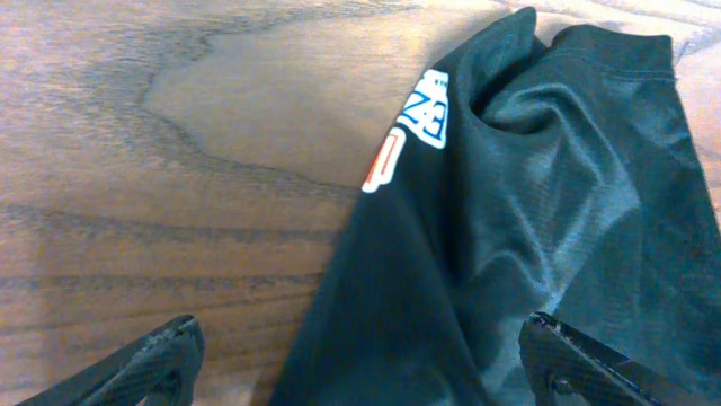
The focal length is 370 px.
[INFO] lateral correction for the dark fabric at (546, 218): Right.
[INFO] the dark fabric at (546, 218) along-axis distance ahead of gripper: 0.052 meters.
